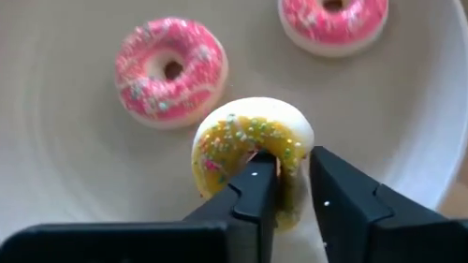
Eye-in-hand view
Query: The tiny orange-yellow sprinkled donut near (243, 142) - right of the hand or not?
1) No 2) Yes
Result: 1)
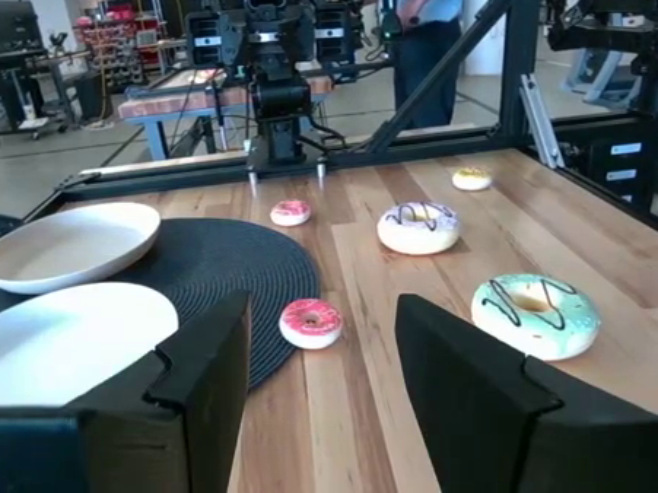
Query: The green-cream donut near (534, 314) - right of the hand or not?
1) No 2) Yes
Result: 2)
